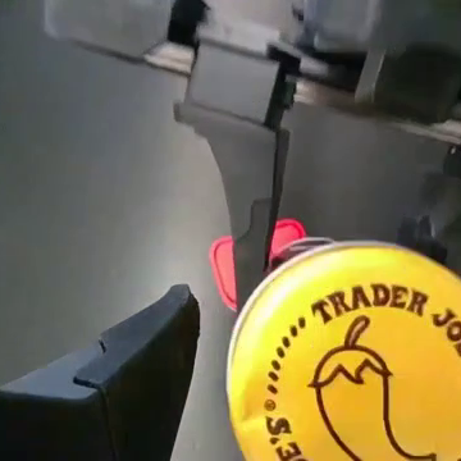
**Question:** Measure how far the yellow-lidded jar at <368, 364> is from the gripper's fingertips. Tell me briefly.
**Answer:** From the fingertips, the distance to the yellow-lidded jar at <368, 364> comes to 4.1 cm.

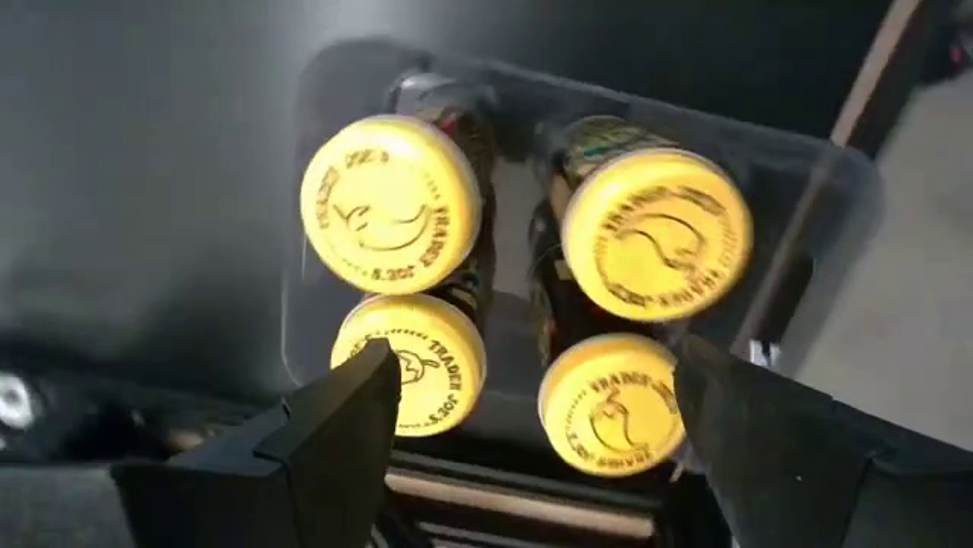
**Question:** Measure how far the round yellow lid at <389, 191> is from the gripper's fingertips. Tell me briefly.
**Answer:** From the fingertips, the distance to the round yellow lid at <389, 191> comes to 6.1 cm.

